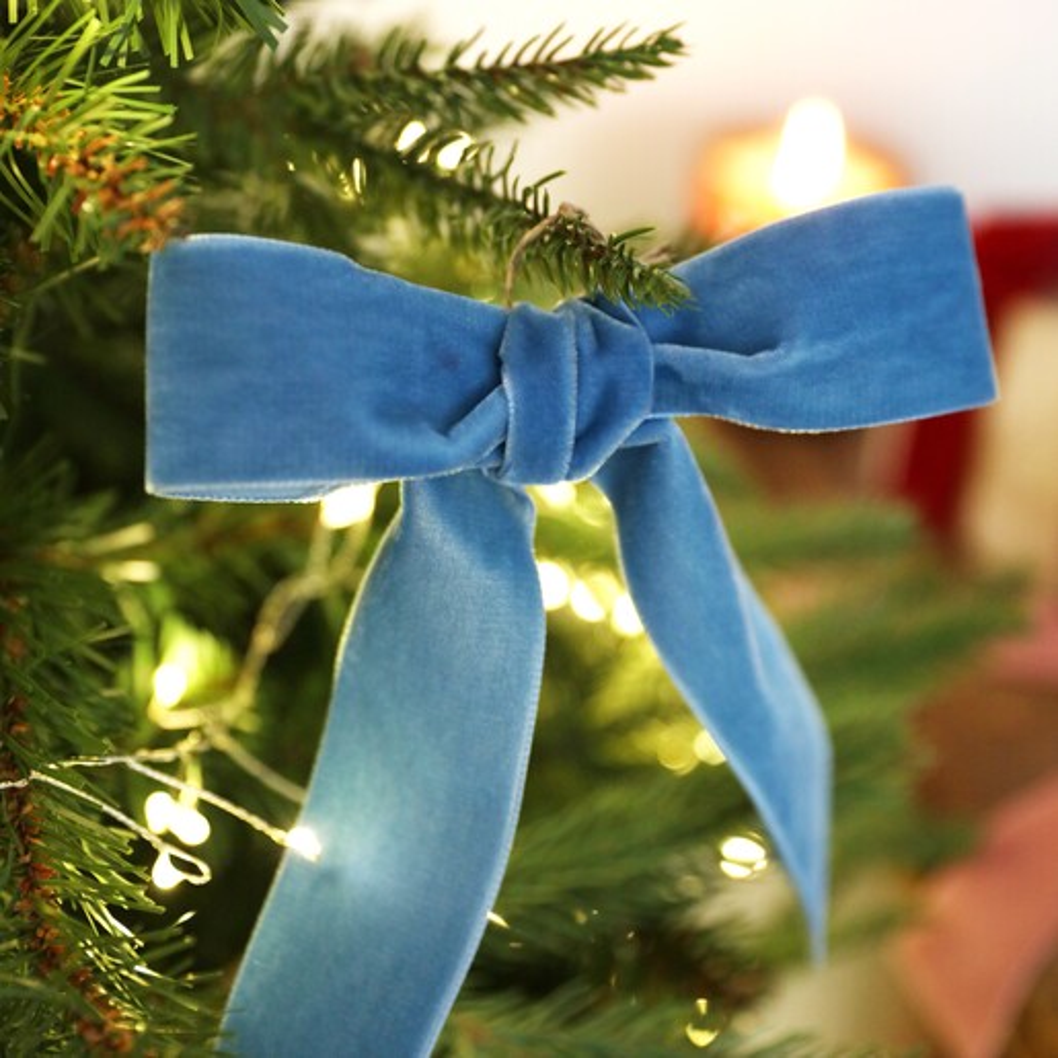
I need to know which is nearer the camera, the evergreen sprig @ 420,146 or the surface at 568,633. The evergreen sprig @ 420,146.
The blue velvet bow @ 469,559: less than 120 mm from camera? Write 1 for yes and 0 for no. 0
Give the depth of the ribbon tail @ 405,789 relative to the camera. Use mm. Around 267 mm.
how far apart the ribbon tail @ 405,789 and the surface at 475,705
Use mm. Around 17 mm.
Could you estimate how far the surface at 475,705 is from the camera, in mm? Around 261 mm.
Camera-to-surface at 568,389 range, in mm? Around 248 mm.
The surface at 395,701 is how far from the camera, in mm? Around 267 mm.
